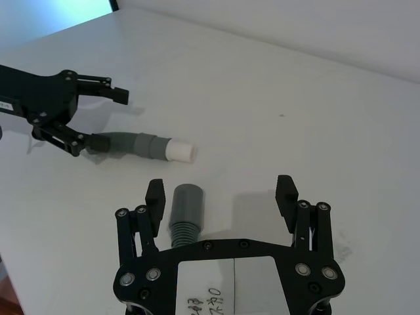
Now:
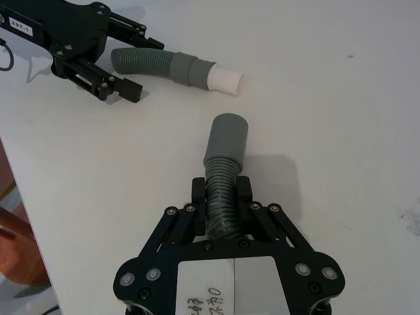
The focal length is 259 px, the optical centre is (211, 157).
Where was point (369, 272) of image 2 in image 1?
hidden
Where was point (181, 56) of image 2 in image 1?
[143, 135]
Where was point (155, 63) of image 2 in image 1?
[121, 143]
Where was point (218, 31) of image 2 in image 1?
[174, 107]
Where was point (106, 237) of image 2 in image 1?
[87, 301]
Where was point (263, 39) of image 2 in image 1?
[211, 110]
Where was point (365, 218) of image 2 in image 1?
hidden
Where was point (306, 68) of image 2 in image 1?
[246, 132]
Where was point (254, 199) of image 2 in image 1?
hidden
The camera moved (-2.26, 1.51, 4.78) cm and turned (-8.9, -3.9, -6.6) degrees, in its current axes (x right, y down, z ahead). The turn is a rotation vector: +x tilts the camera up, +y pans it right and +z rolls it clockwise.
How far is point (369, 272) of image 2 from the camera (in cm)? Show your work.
Match in image 1: hidden, so can't triangulate
Depth ≈ 15.4 cm
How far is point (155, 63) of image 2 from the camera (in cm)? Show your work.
Match in image 1: (121, 143)
Lens distortion: small
With the camera's turn undone = (121, 143) rotated by (8.9, 3.9, 6.6) degrees = (143, 93)
Parallax in y = 93 − 63 = 30 px
Pixels from centre = 93 − 157 = -64 px
Depth = (focal length × move down − pixels from centre × move ahead) ÷ parallax = (259 × 1.51 − (-64) × 4.78) ÷ 30 = (391.09 − (-305.92)) ÷ 30 = 697.01 ÷ 30 = 23.2 cm
